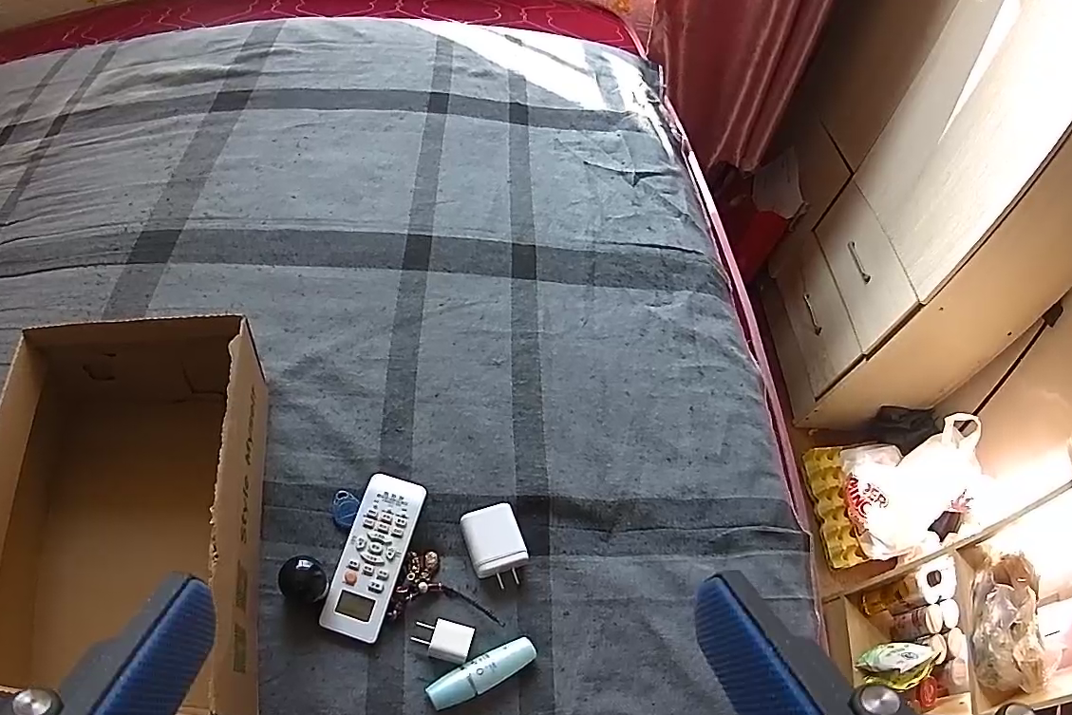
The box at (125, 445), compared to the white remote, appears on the left side in the image.
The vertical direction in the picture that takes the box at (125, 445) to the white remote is down.
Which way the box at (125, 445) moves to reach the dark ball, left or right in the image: right.
